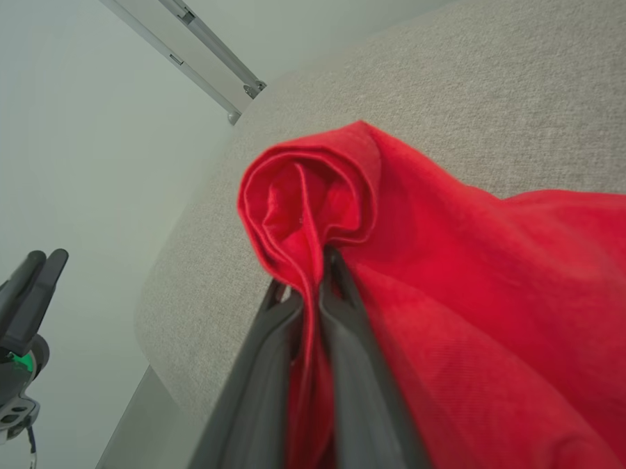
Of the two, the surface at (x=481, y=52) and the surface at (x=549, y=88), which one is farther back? the surface at (x=481, y=52)
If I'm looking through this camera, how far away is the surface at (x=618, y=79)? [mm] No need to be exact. 165mm
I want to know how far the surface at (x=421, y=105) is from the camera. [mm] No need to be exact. 247mm
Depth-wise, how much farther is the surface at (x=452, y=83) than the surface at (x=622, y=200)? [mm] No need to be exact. 105mm
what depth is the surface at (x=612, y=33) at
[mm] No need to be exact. 179mm
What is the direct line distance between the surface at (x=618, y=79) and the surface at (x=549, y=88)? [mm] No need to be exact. 30mm
